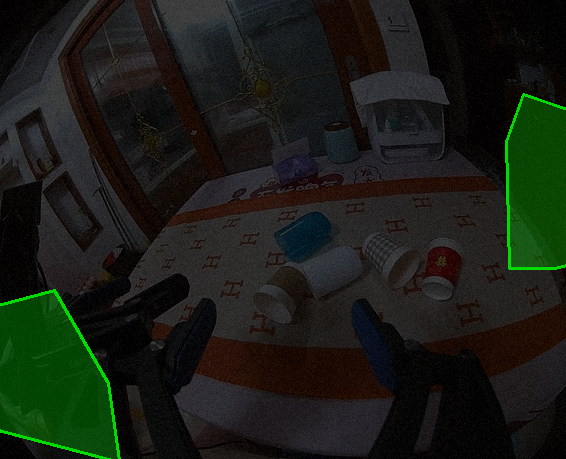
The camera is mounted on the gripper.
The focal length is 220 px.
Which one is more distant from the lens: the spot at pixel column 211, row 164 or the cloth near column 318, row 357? spot at pixel column 211, row 164
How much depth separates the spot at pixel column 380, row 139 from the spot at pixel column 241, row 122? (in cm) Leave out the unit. 24.3
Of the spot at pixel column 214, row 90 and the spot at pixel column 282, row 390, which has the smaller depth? spot at pixel column 282, row 390
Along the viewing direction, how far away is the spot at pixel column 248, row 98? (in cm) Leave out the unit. 71.0
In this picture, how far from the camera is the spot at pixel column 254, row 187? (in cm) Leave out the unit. 75.6
